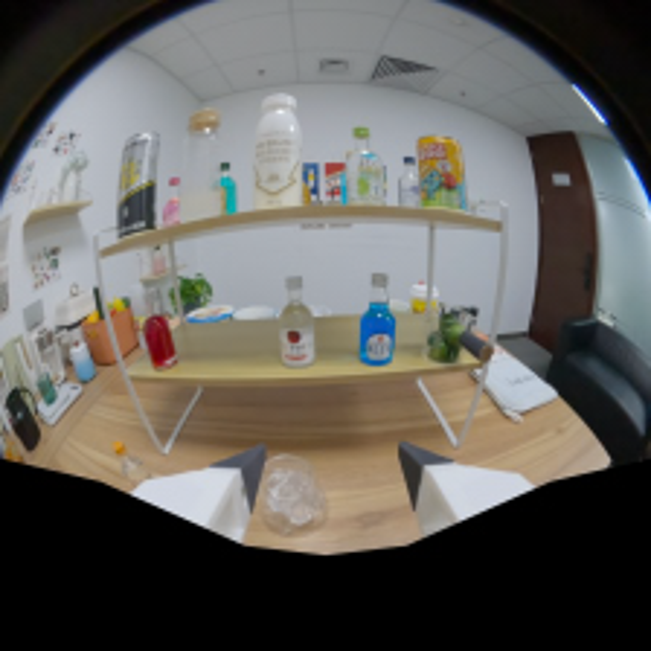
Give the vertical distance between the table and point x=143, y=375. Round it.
16 centimetres
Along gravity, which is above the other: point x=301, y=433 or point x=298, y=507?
point x=298, y=507
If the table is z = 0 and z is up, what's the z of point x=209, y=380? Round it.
16 centimetres
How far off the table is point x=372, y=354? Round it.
18 centimetres
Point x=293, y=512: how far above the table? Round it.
5 centimetres
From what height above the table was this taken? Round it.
31 centimetres
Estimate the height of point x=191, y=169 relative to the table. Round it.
39 centimetres
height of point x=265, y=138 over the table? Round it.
41 centimetres
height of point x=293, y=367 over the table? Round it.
16 centimetres
